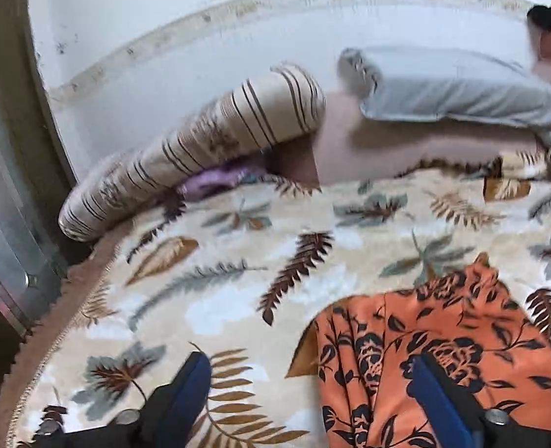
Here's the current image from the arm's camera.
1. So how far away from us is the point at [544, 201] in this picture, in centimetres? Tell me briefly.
About 46.7 cm from the camera.
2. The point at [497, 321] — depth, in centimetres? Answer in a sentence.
It's about 23.6 cm away.
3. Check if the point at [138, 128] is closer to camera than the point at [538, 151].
No
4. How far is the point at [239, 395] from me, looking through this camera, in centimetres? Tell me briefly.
Roughly 28.6 cm from the viewpoint.
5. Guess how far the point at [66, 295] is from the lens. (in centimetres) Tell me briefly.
Estimated at 55.7 cm.
